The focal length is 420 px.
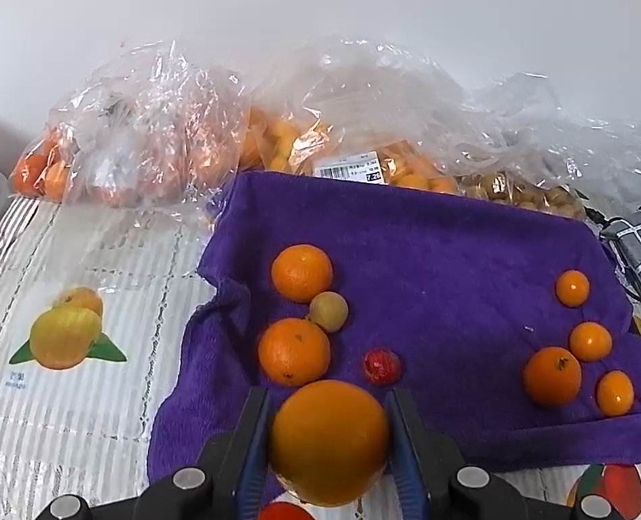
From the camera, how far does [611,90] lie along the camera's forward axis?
38.0 centimetres

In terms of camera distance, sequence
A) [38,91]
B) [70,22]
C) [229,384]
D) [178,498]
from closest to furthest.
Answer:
[178,498]
[229,384]
[70,22]
[38,91]

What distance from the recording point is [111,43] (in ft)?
1.133

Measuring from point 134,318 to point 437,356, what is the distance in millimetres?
203

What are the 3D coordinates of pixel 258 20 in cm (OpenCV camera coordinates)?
(-5.9, -22.8, 34.5)

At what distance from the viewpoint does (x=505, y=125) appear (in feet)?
1.186

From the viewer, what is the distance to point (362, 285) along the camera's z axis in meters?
0.298

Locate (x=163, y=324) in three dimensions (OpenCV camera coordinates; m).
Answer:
(-0.103, 0.041, 0.258)

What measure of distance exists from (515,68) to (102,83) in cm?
39.9

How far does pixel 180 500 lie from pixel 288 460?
37 millimetres

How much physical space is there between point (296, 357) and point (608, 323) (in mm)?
268

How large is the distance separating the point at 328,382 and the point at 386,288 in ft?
0.647

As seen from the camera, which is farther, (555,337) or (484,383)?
(555,337)

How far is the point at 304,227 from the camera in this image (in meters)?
0.323

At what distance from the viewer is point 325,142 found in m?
0.342

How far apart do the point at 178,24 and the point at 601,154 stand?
420 millimetres

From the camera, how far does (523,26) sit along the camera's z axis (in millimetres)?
341

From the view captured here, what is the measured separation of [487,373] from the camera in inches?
10.29

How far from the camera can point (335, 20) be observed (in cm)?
34.8

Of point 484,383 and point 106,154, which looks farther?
point 106,154

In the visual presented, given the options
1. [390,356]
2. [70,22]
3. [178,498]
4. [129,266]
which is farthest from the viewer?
[70,22]

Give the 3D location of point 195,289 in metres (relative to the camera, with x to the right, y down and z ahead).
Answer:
(-0.087, 0.019, 0.280)

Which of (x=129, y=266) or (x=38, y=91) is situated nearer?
(x=129, y=266)
